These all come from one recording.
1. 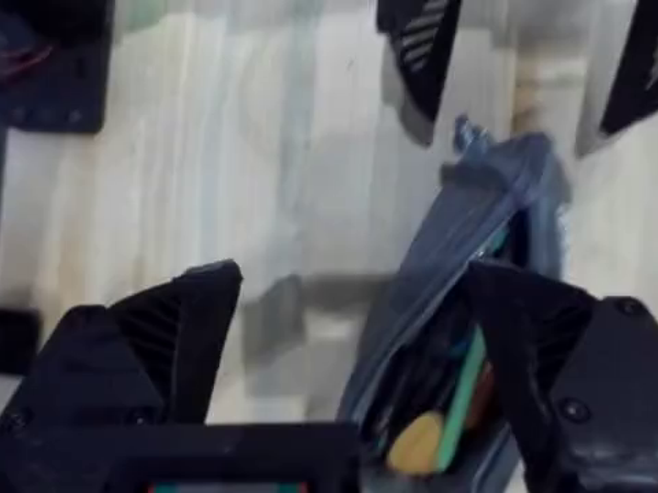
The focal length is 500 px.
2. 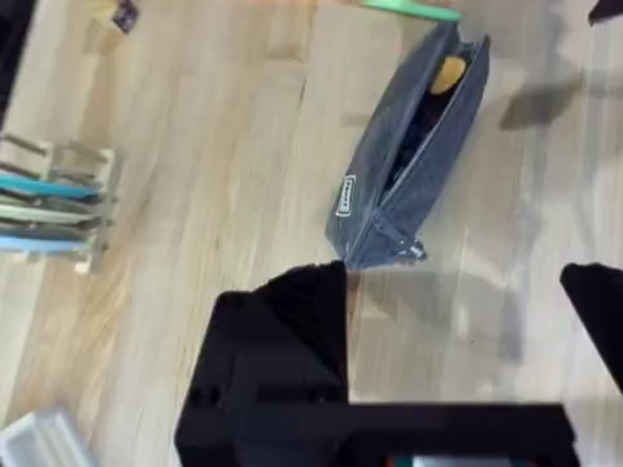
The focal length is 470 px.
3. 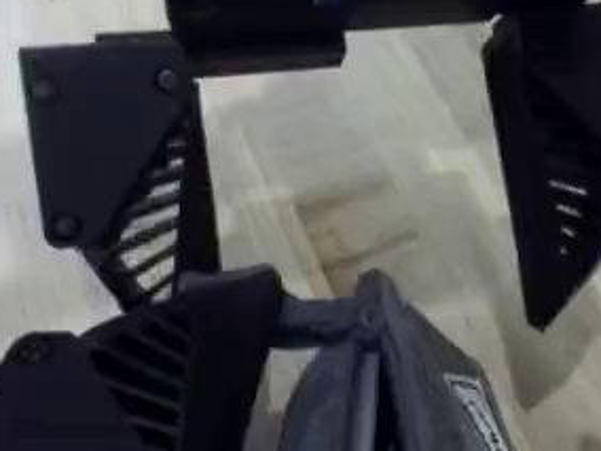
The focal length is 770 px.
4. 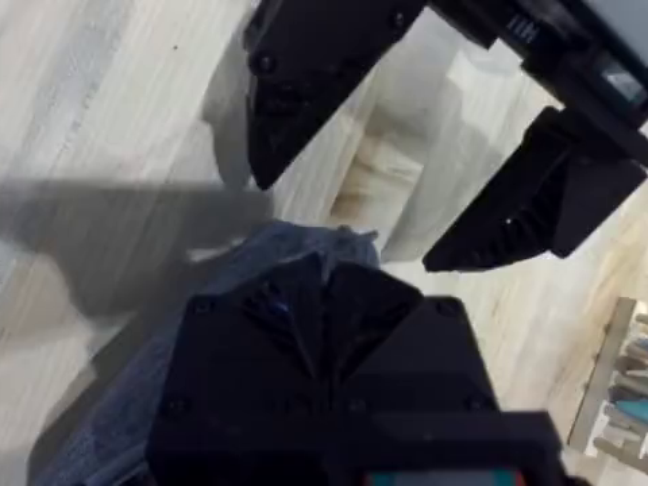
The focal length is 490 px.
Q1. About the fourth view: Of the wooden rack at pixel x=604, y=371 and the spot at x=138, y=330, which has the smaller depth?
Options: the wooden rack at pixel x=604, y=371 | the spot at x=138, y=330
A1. the spot at x=138, y=330

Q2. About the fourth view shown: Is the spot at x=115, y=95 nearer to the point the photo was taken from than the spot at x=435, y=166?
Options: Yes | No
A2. Yes

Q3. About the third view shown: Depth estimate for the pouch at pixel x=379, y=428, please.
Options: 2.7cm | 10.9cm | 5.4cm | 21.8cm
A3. 21.8cm

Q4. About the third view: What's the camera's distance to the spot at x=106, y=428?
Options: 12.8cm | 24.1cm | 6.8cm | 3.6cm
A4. 12.8cm

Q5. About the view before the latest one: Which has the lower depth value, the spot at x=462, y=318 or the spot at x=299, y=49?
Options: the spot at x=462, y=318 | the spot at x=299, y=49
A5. the spot at x=299, y=49

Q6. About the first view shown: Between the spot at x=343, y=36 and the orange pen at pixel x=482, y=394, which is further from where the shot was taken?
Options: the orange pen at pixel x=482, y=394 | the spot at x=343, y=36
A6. the spot at x=343, y=36

